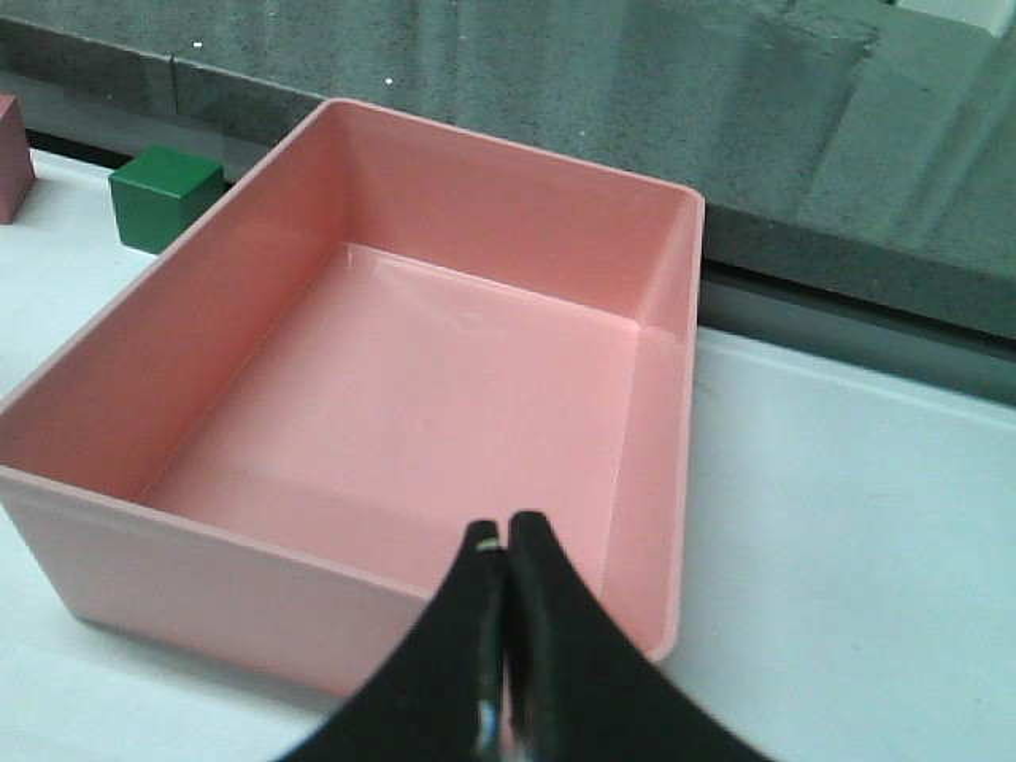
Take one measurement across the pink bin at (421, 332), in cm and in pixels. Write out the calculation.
Real size ≈ 25.5 cm
Edge pixels: (33, 377), (688, 419)
Apparent size = √((688 − 33)² + (419 − 377)²) = 656 px
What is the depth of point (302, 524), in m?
0.369
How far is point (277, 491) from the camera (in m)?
0.381
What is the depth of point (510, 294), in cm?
53.7
